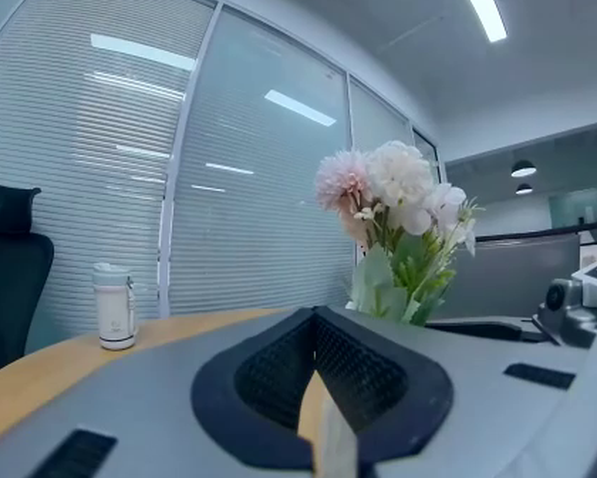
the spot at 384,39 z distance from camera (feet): 6.1
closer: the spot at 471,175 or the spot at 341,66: spot at 341,66
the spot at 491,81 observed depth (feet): 6.2
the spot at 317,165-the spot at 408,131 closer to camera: spot at 317,165
